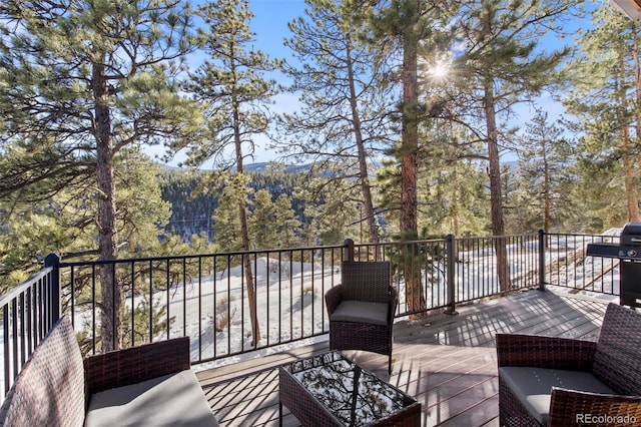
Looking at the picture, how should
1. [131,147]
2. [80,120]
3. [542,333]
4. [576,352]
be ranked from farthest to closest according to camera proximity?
[131,147] > [80,120] > [542,333] > [576,352]

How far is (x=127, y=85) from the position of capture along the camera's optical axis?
5098 mm

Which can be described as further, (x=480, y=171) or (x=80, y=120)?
(x=480, y=171)

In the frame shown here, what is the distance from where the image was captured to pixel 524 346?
1790 mm

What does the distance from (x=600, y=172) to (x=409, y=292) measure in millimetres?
7400

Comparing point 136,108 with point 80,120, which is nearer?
point 136,108

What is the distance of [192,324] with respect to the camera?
14.9 meters

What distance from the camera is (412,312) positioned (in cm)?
400

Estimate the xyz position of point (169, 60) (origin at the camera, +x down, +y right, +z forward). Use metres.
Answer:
(-2.93, -2.89, 6.32)

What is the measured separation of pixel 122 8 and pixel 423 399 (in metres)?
6.61

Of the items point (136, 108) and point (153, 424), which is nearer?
point (153, 424)

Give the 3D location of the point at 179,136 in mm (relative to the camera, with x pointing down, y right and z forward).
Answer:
(-1468, -2697, 6312)

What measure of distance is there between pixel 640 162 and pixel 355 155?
28.1 ft

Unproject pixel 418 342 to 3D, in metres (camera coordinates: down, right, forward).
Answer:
(1.31, 1.00, 3.36)

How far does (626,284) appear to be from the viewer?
12.6 ft

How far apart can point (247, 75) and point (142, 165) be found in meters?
4.08

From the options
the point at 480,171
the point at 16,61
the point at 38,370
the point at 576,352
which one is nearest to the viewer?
the point at 38,370

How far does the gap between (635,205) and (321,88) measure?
9.95 meters

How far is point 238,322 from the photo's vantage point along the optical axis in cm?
1428

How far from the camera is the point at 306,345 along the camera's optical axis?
333cm

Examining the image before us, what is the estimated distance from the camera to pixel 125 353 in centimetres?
176

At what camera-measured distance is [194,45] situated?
242 inches

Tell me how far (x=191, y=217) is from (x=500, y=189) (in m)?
20.1
